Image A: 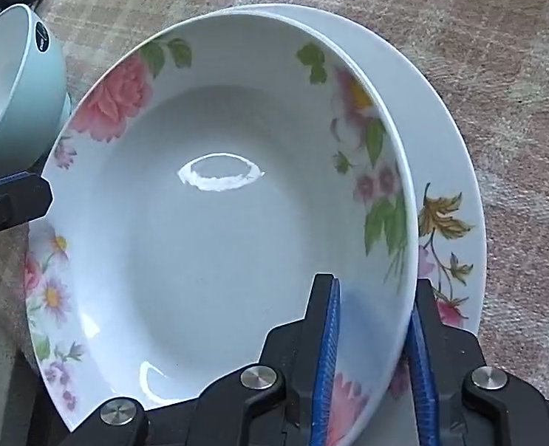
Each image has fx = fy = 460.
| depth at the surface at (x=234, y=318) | 6.6 inches. |
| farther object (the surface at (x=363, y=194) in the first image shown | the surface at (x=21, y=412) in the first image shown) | The surface at (x=21, y=412) in the first image shown. |
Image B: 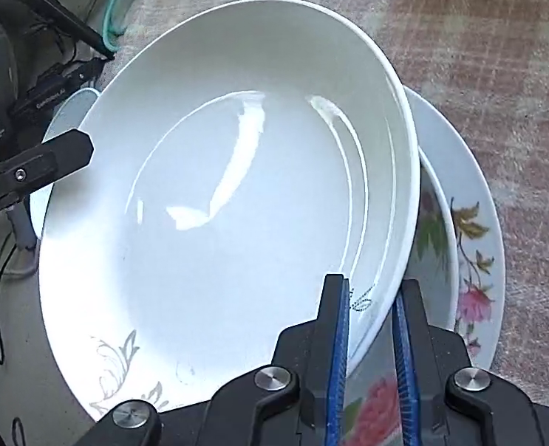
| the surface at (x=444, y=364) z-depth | 3.3 inches. |
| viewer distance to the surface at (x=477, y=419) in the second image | 2.7 inches. |
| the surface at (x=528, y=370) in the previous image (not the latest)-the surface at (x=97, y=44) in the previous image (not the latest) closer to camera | The surface at (x=528, y=370) in the previous image (not the latest). |
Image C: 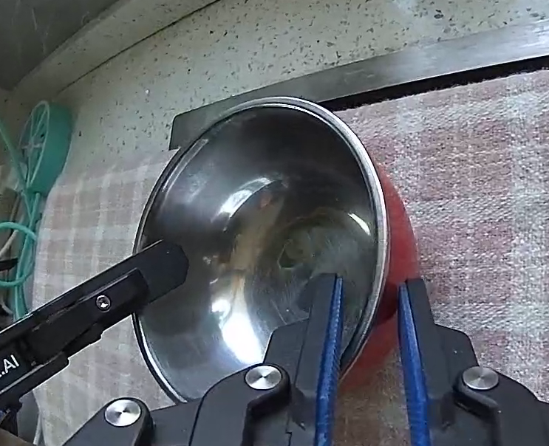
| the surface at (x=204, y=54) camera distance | 13.2 inches. |
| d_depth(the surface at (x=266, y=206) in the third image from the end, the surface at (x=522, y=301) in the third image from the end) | 1.3 inches. |
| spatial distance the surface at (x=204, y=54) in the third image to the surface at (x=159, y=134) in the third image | 2.8 inches. |
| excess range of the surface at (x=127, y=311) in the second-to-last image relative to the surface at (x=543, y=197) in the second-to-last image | 1.4 inches. |
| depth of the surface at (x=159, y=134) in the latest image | 13.8 inches. |
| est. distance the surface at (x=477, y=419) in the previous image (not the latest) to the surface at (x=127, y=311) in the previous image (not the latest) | 6.5 inches. |
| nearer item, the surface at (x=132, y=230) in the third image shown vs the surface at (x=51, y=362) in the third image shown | The surface at (x=51, y=362) in the third image shown. |
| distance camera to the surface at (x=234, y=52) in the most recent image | 12.2 inches. |
